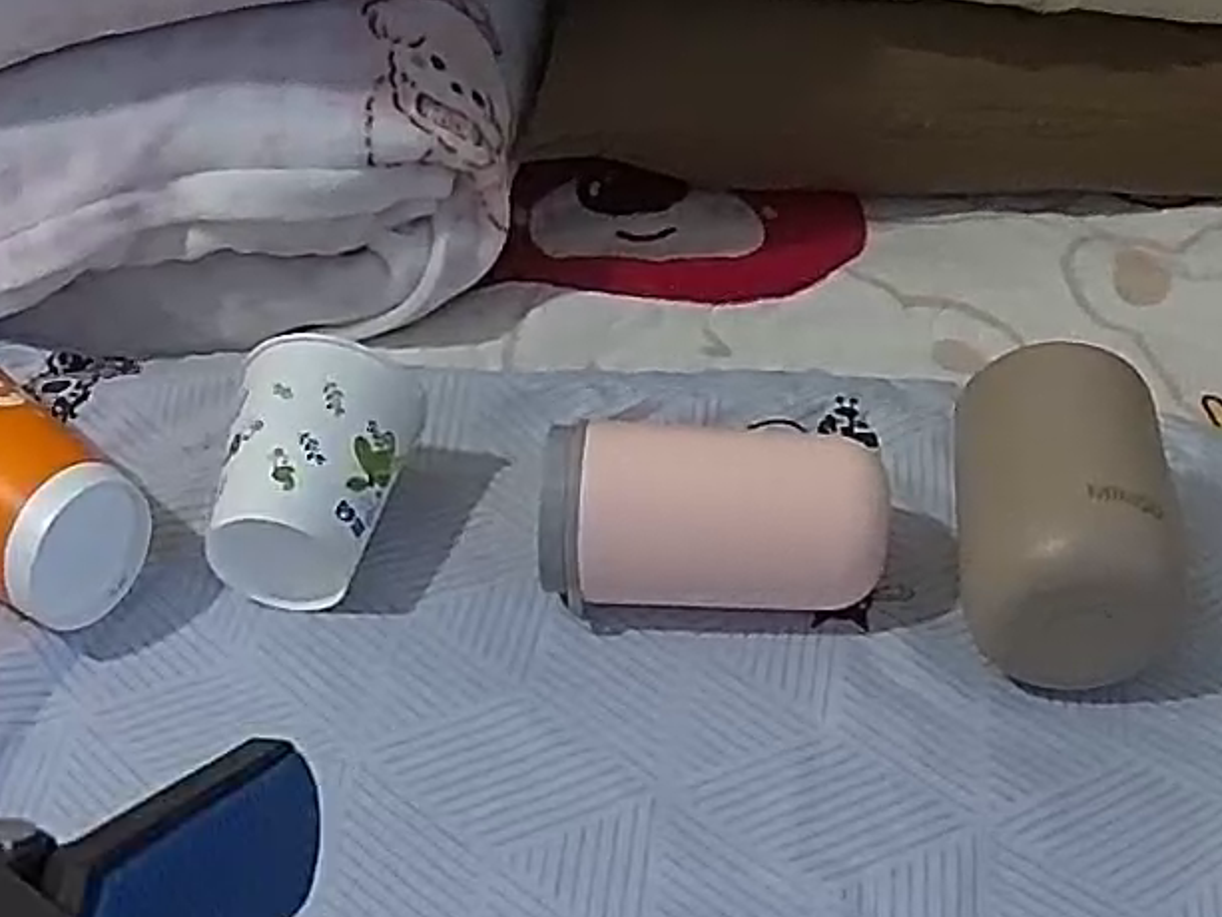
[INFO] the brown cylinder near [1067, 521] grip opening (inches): 3
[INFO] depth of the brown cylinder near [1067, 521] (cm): 46
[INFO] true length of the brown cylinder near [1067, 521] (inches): 5
